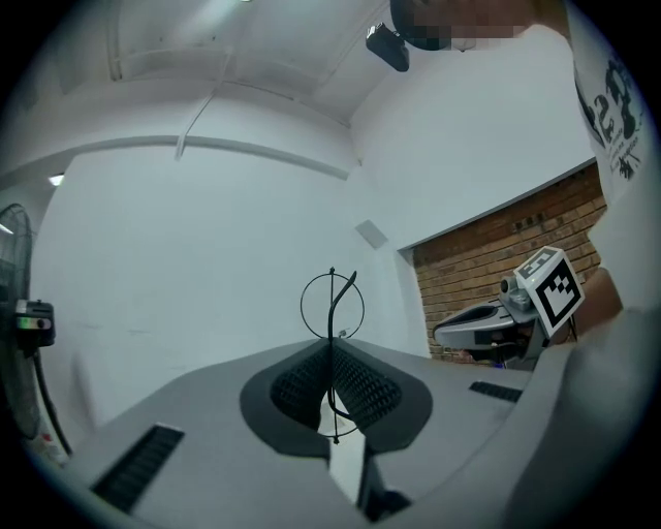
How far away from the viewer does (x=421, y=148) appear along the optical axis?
873 mm

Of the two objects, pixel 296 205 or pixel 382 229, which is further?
pixel 382 229

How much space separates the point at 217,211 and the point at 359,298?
0.986 m

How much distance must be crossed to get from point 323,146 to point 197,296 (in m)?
1.444

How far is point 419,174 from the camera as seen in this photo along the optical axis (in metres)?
0.909

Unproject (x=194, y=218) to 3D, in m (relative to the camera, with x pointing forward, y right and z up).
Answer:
(0.626, -0.683, 0.217)

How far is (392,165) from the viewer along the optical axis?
107.6cm

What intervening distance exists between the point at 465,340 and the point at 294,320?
736 millimetres

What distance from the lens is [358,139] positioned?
137.4 centimetres

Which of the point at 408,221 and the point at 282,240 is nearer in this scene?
the point at 282,240

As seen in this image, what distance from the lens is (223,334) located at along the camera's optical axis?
57.6 centimetres

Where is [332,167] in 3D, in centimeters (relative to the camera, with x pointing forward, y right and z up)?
(118.0, 1.5, 77.8)

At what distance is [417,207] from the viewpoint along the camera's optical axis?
937mm

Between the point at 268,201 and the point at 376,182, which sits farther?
the point at 376,182

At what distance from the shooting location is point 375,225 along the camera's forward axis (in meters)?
1.075

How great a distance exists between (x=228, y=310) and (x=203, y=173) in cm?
79.6

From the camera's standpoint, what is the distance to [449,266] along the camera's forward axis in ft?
2.944
